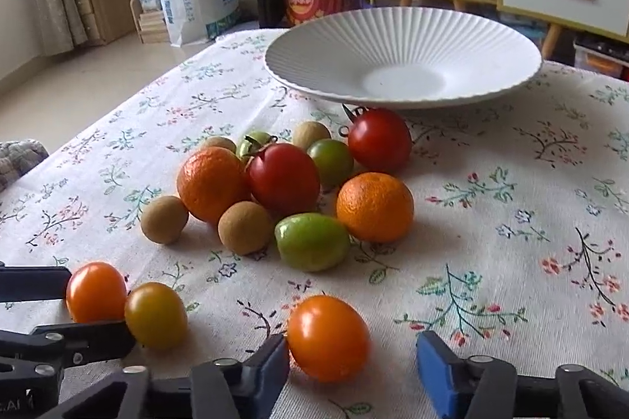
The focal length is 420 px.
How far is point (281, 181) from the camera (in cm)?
19.8
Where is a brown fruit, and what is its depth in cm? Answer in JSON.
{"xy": [163, 220], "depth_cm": 20.0}
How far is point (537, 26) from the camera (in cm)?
96.0
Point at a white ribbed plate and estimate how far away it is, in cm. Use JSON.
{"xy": [381, 56], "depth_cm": 32.9}
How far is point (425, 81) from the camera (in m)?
0.30
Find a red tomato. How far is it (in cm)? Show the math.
Location: (284, 180)
Opposite edges: (249, 185), (318, 172)
Apparent span = √((318 − 249)² + (185 − 172)²) = 70 px
True span ≈ 3.5 cm
Depth = focal length × true span / apparent span = 420 × 3.5 / 70 = 21.0 cm
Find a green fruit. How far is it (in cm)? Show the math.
Location: (312, 243)
Opposite edges: (278, 248), (348, 234)
Apparent span = √((348 − 278)² + (248 − 234)²) = 71 px
True span ≈ 3.1 cm
Depth = focal length × true span / apparent span = 420 × 3.1 / 71 = 18.3 cm
